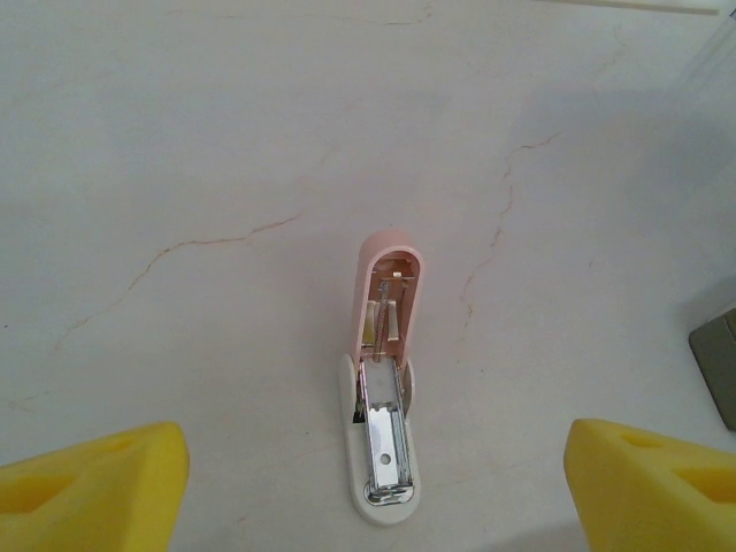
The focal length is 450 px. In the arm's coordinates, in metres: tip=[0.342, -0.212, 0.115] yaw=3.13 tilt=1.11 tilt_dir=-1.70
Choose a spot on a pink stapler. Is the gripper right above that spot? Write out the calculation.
Pink stapler: pixel (376, 373)
Spot straight below the gripper: (317, 519)
Offset right in the image ≈ 0.018 m
Offset up in the image ≈ 0.051 m
Image right, in the arm's axes = (cos(yaw), sin(yaw)) = (cos(3.13), sin(3.13)) = (-1.000, 0.012)
Image up, in the arm's axes = (-sin(yaw), cos(yaw)) = (-0.012, -1.000)
Move = offset right × image right + offset up × image up = 0.018 × (-1.000, 0.012) + 0.051 × (-0.012, -1.000) = (-0.019, -0.051) m
Goal = tip + move = (0.342, -0.212) + (-0.019, -0.051) = (0.323, -0.263) m
Length of the move = √((-0.019)² + (-0.051)²) = 0.054 m
Lined up (within 0.02 m)? 0.054 ≥ 0.02, so no
